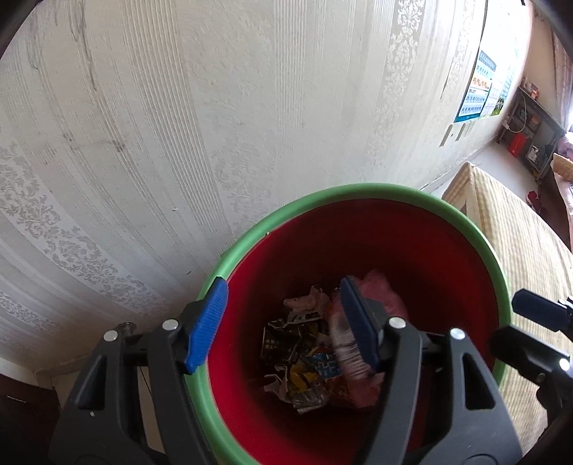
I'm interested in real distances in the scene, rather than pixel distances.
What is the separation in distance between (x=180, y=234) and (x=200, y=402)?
0.233 metres

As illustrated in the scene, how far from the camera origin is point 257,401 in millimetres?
166

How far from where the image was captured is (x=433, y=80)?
0.291m

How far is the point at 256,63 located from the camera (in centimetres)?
16.4

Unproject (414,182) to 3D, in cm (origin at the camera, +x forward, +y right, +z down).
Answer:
(62.9, 42.9, -14.7)

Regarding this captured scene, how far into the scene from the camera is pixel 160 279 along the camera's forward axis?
1.058 ft

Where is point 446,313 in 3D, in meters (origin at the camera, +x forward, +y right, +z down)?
(0.159, 0.157, 0.085)

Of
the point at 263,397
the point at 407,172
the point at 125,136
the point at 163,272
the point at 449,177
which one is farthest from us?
the point at 449,177

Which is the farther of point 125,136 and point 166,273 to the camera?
point 166,273

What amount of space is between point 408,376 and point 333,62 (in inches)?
10.90

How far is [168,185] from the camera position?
0.215m

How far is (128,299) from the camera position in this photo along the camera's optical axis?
31.2 cm

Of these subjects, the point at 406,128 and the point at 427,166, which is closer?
the point at 406,128

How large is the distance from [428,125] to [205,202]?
1.704ft

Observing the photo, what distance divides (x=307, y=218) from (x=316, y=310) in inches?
5.40

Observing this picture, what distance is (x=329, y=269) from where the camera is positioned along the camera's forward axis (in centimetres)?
24.6

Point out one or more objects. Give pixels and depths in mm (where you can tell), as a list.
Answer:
- patterned wallpapered wall (179, 125): 174 mm
- blurred pink wrapper (349, 352)

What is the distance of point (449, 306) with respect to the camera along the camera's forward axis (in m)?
0.157
